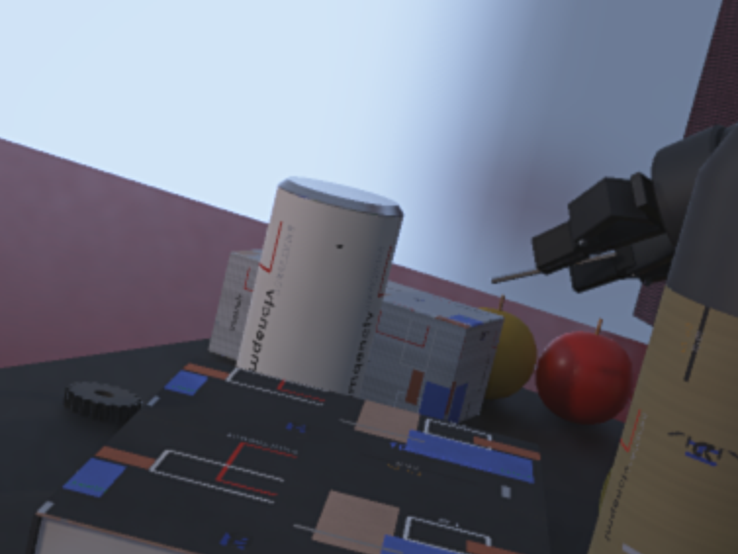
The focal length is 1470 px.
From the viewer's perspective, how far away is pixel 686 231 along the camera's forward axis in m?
0.441

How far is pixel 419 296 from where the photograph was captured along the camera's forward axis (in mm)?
862

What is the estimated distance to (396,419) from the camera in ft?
2.221

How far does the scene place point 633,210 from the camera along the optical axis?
0.714 m

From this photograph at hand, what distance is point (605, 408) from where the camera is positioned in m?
0.891

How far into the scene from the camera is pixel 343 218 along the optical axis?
28.32 inches
